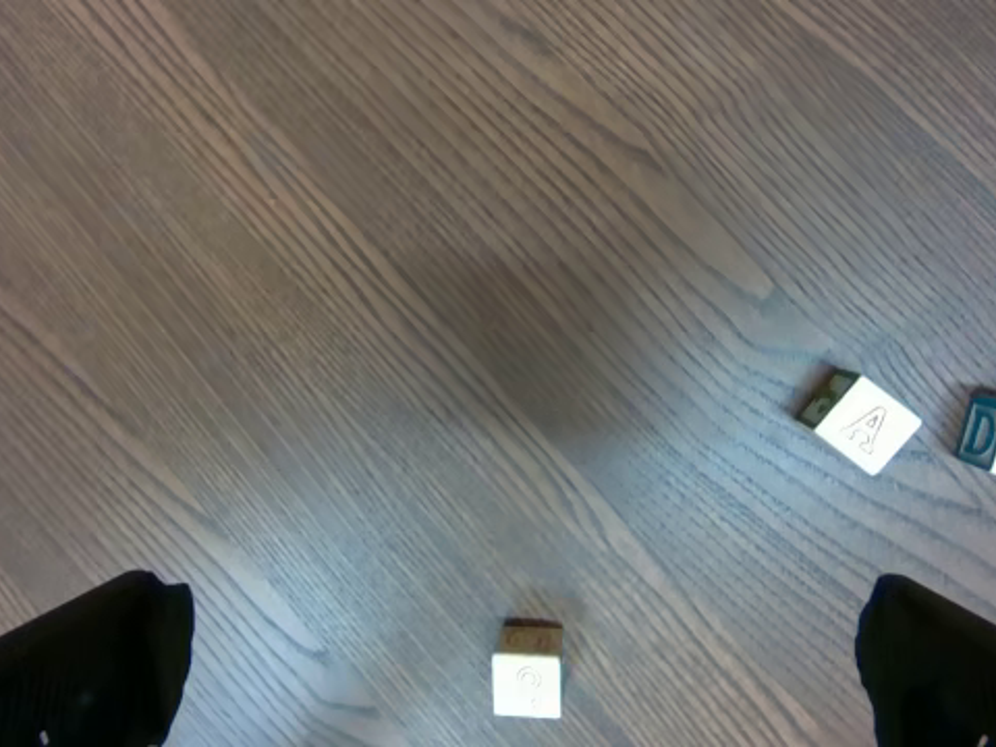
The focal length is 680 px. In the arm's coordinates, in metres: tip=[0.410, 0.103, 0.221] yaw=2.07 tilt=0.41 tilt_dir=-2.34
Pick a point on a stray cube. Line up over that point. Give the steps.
Stray cube: pixel (526, 660)
Spot straight below the gripper: (557, 416)
Offset right in the picture ≈ -0.011 m
Offset up in the picture ≈ -0.107 m
Picture right, in the arm's axes = (cos(yaw), sin(yaw)) = (cos(2.07), sin(2.07)) = (-0.479, 0.878)
Picture up, in the arm's axes = (-sin(yaw), cos(yaw)) = (-0.878, -0.479)
Move = offset right * picture right + offset up * picture up = -0.011 * (-0.479, 0.878) + (-0.107) * (-0.878, -0.479) = (0.099, 0.042) m
Target = tip + move = (0.410, 0.103) + (0.099, 0.042) = (0.509, 0.145) m
Distance to move = sqrt(0.099^2 + 0.042^2) = 0.108 m
Lined up to begin with (within 0.02 m)? 0.108 >= 0.02, so no
